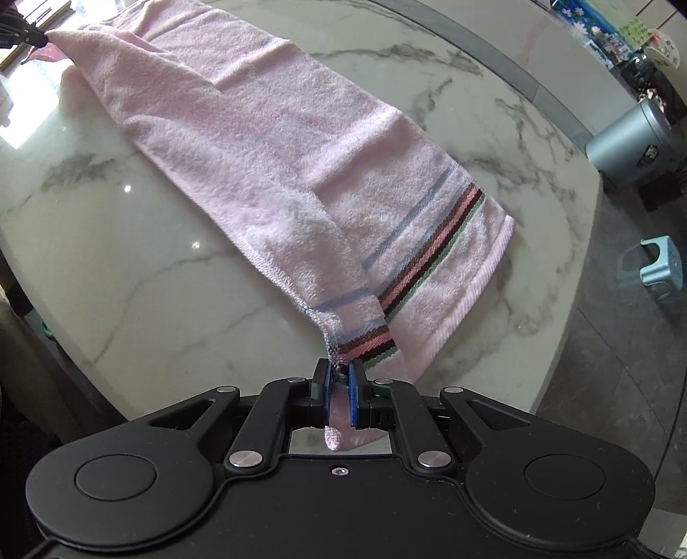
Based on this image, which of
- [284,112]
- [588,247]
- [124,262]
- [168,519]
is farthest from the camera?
[588,247]

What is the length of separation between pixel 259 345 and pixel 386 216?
0.138 m

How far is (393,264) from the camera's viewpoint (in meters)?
0.242

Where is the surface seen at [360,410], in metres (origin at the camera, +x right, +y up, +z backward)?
(0.004, -0.037, -0.095)

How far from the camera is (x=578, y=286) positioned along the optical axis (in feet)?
0.917

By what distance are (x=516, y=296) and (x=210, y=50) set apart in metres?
0.407

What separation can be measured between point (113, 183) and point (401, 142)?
260mm

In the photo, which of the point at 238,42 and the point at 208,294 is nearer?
the point at 208,294

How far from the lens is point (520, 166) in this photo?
0.959ft

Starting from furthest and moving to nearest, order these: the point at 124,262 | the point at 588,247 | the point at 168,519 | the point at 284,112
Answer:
the point at 588,247 → the point at 284,112 → the point at 124,262 → the point at 168,519

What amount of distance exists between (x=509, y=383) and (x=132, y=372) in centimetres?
31.0

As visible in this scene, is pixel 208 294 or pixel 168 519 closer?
pixel 168 519

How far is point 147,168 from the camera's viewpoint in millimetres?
224

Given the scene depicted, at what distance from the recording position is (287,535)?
0.038 metres

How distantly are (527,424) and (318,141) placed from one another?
25.4 centimetres

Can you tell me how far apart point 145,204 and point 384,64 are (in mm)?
282

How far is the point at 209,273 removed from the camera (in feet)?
0.723

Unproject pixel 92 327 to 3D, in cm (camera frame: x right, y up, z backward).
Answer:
(-20.2, -2.9, -19.5)

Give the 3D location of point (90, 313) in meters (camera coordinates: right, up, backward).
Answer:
(-0.205, -0.017, -0.196)

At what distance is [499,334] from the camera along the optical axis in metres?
0.252

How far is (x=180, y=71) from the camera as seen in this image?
7.83 inches

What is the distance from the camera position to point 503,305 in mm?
258

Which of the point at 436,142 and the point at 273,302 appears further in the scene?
the point at 436,142
